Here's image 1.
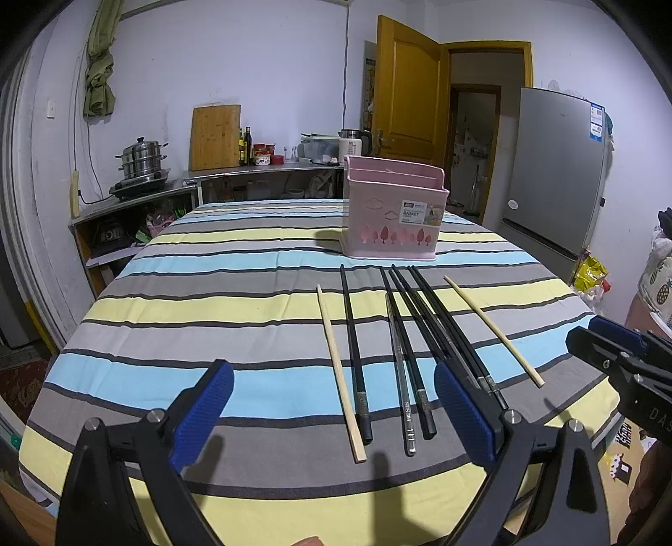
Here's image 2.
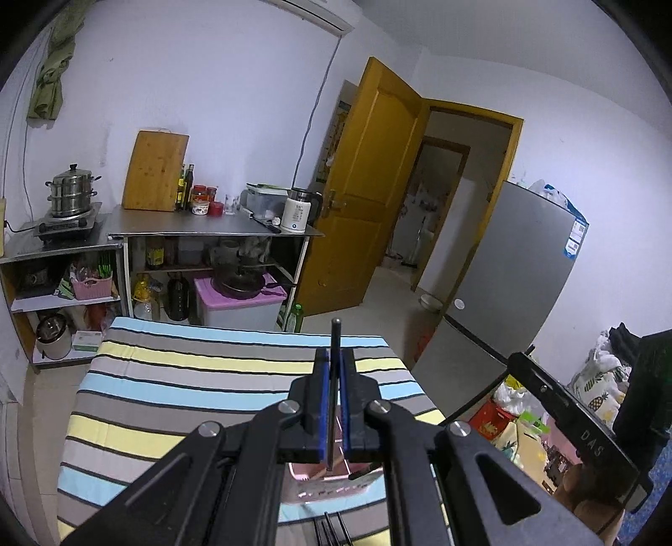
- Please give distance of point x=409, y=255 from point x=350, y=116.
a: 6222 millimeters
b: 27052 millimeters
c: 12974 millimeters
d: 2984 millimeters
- d
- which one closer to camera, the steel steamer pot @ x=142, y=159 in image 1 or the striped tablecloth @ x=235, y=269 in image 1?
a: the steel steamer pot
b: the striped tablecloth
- b
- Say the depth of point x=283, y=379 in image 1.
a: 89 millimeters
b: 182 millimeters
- b
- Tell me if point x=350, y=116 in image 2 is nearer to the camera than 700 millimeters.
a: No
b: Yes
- a
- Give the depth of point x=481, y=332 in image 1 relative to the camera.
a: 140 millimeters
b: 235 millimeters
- b
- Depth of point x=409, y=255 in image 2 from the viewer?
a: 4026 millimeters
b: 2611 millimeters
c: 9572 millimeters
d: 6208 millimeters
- a
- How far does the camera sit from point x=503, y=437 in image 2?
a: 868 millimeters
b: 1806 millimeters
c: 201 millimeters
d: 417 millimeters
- a
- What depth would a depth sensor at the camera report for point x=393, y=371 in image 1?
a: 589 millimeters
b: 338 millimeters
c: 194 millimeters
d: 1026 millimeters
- c
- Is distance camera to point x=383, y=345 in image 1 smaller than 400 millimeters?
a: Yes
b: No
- a
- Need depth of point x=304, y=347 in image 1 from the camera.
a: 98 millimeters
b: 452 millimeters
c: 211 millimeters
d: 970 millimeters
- c
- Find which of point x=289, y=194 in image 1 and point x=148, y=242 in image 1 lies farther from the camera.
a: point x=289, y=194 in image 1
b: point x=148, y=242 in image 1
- a
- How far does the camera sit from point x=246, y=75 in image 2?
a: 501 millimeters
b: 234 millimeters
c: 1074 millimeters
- c
